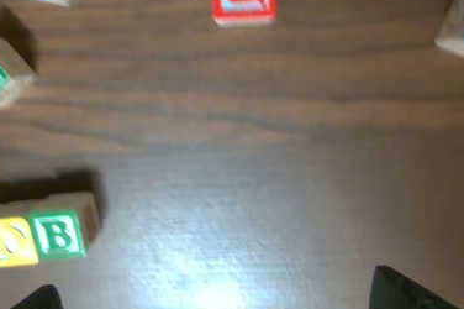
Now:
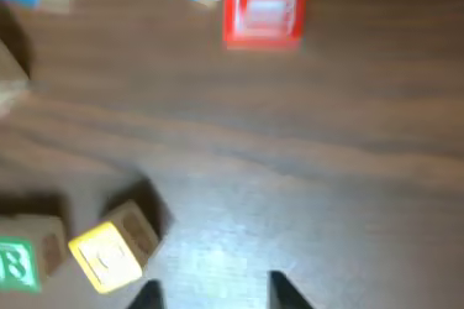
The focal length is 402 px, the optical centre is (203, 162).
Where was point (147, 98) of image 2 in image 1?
[146, 78]
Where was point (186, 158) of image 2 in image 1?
[185, 127]
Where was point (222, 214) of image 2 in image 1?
[220, 171]
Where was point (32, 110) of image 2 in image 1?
[40, 100]
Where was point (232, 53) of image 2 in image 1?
[219, 30]
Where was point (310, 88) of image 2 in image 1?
[283, 55]
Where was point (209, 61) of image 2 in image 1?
[197, 40]
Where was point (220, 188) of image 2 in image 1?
[216, 149]
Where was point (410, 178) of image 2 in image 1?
[369, 120]
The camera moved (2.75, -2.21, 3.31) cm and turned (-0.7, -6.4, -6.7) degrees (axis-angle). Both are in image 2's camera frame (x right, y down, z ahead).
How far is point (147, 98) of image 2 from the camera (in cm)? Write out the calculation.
Same point in image 1: (146, 78)
Lens distortion: small
With the camera's turn undone = (146, 78) rotated by (0.7, 6.4, 6.7) degrees = (201, 70)
Parallax in x = 201 - 147 = 54 px
Pixels from centre = 201 - 203 = -2 px
Depth = (focal length * move right - pixels from centre * move ahead) / parallax = (402 * 2.75 - (-2) * 3.31) / 54 = (1105.5 - (-6.62)) / 54 = 1112.12 / 54 = 20.6 cm
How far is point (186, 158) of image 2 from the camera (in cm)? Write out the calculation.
Same point in image 1: (185, 127)
Lens distortion: small
With the camera's turn undone = (185, 127) rotated by (0.7, 6.4, 6.7) degrees = (234, 123)
Parallax in x = 234 - 186 = 48 px
Pixels from centre = 234 - 203 = 31 px
Depth = (focal length * move right - pixels from centre * move ahead) / parallax = (402 * 2.75 - 31 * 3.31) / 48 = (1105.5 - 102.61) / 48 = 1002.89 / 48 = 20.9 cm
